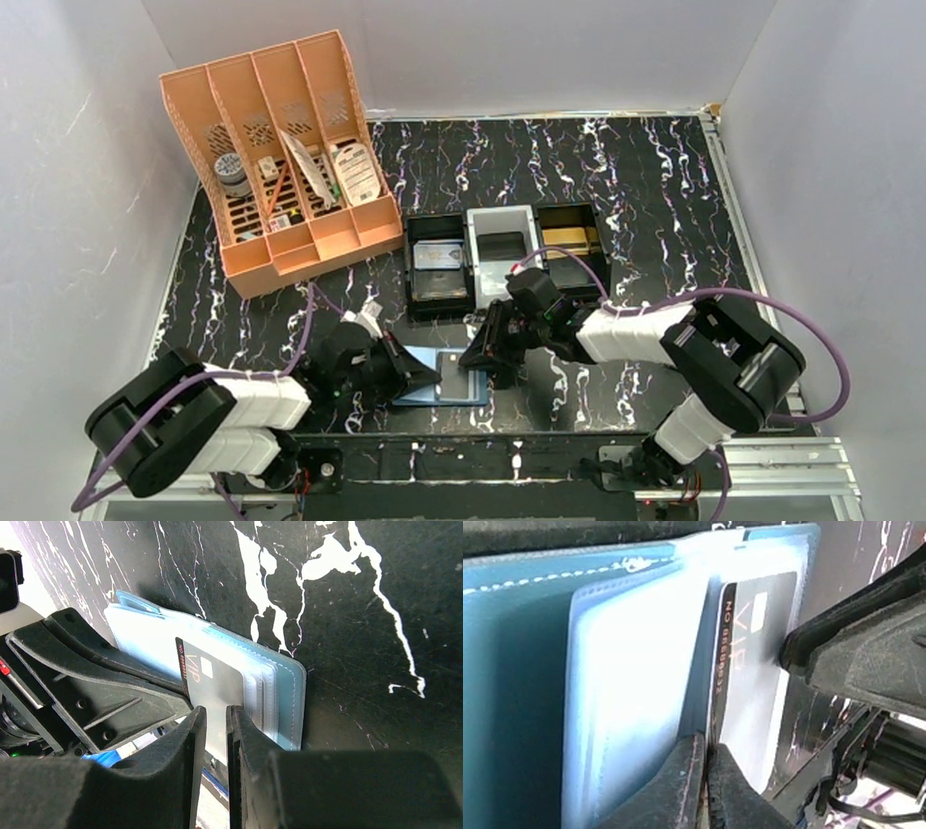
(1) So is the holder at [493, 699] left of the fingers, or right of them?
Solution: left
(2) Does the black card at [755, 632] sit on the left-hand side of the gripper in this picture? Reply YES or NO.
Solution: NO
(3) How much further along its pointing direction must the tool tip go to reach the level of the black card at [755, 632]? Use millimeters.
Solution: 31 mm
